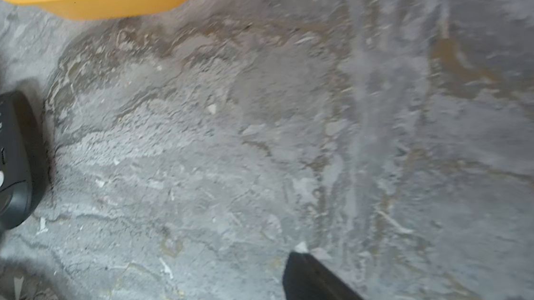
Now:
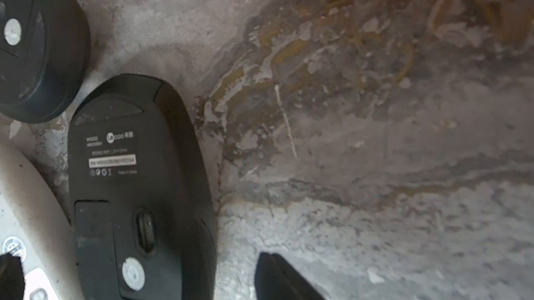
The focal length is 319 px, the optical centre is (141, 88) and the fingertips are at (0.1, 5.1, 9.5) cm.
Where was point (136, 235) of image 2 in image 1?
[1, 160]
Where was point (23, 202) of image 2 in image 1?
out of view
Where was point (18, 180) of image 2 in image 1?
out of view
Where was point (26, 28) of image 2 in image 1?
out of view
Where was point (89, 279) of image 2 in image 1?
out of view
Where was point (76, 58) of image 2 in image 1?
out of view
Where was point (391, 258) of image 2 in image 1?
[120, 149]
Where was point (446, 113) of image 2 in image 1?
[127, 78]
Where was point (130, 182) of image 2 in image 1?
out of view
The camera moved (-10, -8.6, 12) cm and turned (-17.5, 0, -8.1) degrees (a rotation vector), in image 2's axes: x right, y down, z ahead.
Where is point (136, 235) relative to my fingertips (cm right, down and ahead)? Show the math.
Match in image 1: (1, 160)
Lens distortion: small
With the camera's turn undone = (1, 160) rotated by (17.5, 0, 8.1) degrees = (1, 41)
Disparity in y = 41 - 235 = -194 px
Pixels from centre = 41 - 88 = -47 px
Depth = (focal length * move down - pixels from centre * move ahead) / disparity = (319 * (-8.6) - (-47) * 12) / (-194) = (-2743.4 - (-564)) / (-194) = -2179.4 / (-194) = 11.2 cm
Right of the camera: about -0.2 cm
Down from the camera: about 4.8 cm
From the fingertips = (right, down, depth) - fingertips = (-0.2, 4.8, 11.2) - (0.1, 5.1, 9.5) = (-0.3, -0.3, 1.7) cm
Between the fingers? no
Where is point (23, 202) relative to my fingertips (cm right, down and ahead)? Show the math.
Match in image 1: out of view, so can't triangulate
Depth by eye: about 14.1 cm
Right of the camera: about -5.2 cm
Down from the camera: about 4.7 cm
From the fingertips = (right, down, depth) - fingertips = (-5.2, 4.7, 14.1) - (0.1, 5.1, 9.5) = (-5.3, -0.4, 4.6) cm
Between the fingers? no
